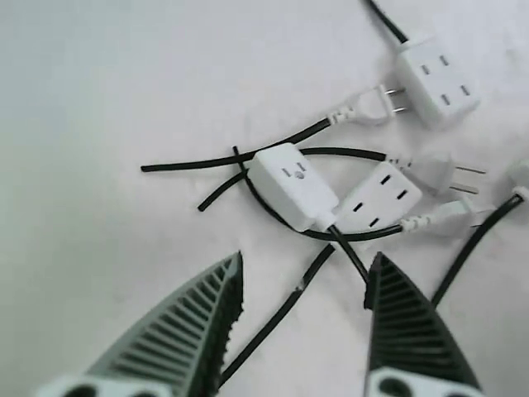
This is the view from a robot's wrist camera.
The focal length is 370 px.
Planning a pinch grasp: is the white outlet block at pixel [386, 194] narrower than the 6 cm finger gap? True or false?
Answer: true
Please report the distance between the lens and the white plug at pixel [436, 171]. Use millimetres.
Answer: 225 mm
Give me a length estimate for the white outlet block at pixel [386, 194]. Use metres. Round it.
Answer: 0.05 m
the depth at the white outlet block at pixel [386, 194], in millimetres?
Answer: 213 mm
